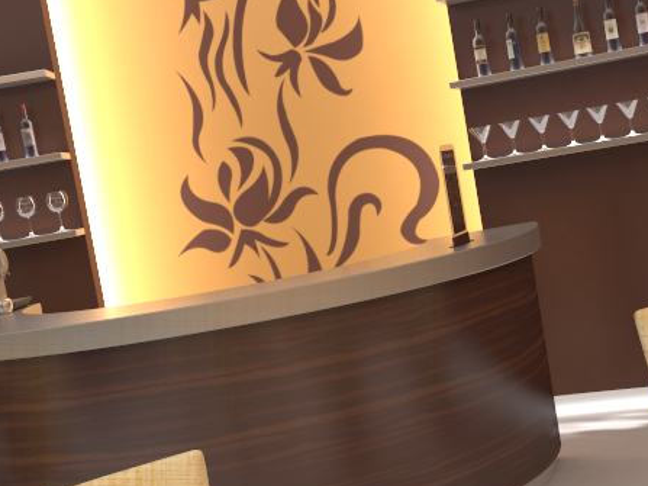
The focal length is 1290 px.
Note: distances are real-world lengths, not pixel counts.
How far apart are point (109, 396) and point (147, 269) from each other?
3.36m

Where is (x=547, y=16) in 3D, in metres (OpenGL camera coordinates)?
(1.15, 1.17, -6.66)

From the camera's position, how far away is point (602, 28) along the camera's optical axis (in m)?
6.56

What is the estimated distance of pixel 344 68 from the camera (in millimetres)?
7703

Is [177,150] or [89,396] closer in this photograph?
[89,396]

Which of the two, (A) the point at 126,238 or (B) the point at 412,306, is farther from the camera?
(A) the point at 126,238

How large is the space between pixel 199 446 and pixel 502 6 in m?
3.17

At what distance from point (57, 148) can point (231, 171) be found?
1.13 metres

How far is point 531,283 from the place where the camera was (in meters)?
5.59

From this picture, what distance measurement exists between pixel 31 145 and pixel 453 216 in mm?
2824

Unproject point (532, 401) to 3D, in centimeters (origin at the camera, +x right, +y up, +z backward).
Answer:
(88, -67, -537)

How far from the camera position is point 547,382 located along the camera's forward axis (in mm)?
5620

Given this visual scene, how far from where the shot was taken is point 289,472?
184 inches

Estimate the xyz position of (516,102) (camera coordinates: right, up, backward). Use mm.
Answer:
(1013, 737, -6756)

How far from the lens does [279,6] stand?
774cm

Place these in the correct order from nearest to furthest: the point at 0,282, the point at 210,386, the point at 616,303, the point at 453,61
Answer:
the point at 210,386 → the point at 0,282 → the point at 616,303 → the point at 453,61

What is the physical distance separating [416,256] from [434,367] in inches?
18.3

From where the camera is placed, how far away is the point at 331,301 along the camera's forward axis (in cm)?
465

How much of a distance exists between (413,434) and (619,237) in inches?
90.4

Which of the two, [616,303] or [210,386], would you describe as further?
[616,303]

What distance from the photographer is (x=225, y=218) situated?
791 centimetres

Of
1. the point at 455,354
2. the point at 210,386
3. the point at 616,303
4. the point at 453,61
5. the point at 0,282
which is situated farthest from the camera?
the point at 453,61

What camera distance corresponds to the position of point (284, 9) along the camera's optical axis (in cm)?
774
